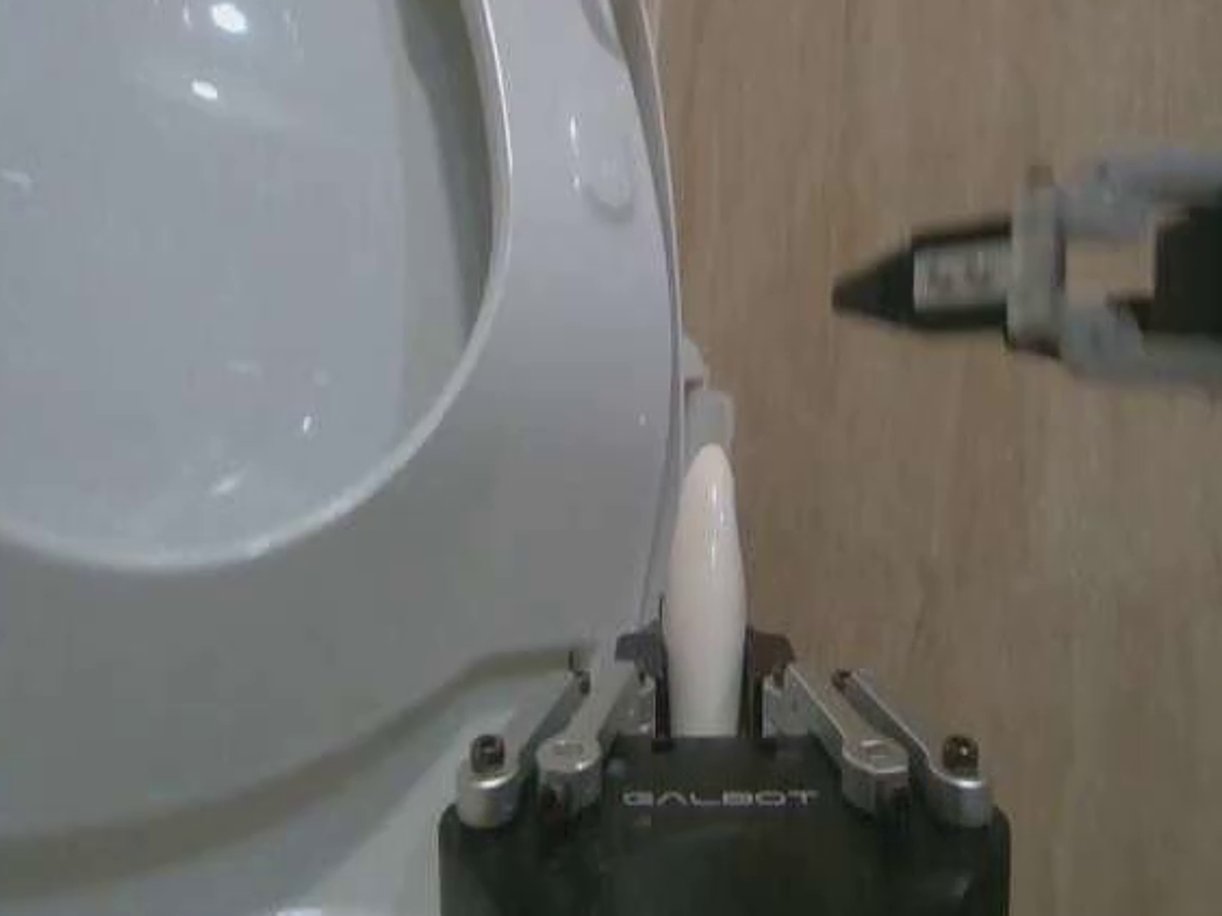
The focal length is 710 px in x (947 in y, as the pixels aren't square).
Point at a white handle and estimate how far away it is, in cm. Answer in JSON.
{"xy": [706, 591], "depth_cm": 18.3}
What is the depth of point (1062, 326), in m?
0.15
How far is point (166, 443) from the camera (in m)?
0.24
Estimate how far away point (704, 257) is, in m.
0.71
